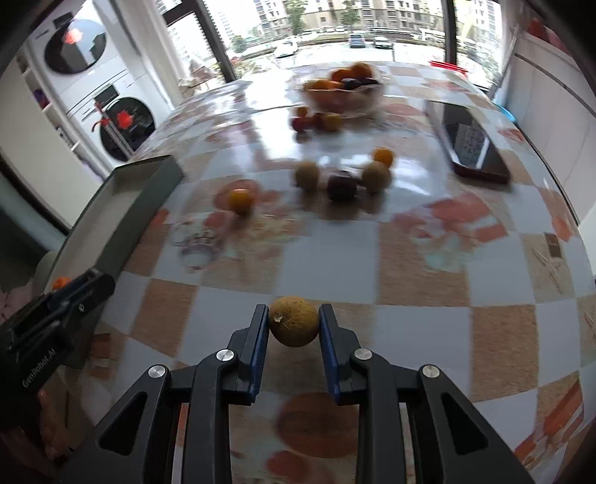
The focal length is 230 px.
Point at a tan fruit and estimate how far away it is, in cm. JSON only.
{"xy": [293, 321], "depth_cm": 10.2}
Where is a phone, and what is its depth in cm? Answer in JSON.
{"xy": [469, 143], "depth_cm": 17.0}
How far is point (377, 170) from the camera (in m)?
0.159
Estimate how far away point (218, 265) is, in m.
0.176
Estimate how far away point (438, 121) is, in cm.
19.9
